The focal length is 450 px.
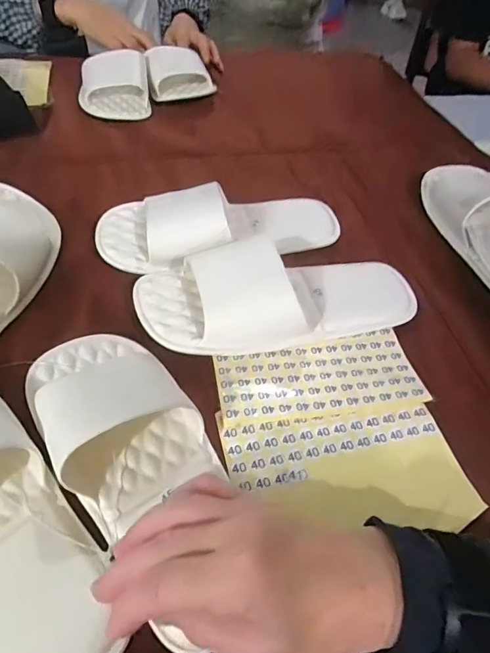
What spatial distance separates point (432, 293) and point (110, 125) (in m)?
0.490

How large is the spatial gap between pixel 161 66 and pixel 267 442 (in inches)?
24.55

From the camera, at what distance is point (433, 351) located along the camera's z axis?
418mm

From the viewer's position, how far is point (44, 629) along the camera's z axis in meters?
0.236

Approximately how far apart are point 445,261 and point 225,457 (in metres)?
0.344

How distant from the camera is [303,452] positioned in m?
0.333

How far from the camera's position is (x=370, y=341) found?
41.0cm

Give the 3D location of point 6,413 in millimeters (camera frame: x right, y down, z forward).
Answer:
(-173, 63, 325)

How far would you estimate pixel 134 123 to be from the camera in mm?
648

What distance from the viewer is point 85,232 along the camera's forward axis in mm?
465

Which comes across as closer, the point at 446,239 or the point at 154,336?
the point at 154,336

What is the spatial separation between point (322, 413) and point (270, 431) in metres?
0.045

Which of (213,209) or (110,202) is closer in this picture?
(213,209)

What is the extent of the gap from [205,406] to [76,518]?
0.381 feet

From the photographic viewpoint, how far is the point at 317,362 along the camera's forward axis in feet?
1.273

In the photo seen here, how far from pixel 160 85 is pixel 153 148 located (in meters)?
0.152

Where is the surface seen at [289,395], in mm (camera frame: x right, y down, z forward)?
(36, 55, 360)

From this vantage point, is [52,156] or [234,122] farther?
[234,122]

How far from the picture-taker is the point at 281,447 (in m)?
0.333

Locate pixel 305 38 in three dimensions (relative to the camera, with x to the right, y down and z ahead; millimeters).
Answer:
(328, -1555, 2420)

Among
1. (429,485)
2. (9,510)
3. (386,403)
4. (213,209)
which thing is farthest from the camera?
(213,209)

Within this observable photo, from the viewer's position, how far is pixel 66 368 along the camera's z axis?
1.146ft

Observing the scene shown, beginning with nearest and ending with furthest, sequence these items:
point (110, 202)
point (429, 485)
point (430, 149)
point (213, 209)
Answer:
1. point (429, 485)
2. point (213, 209)
3. point (110, 202)
4. point (430, 149)
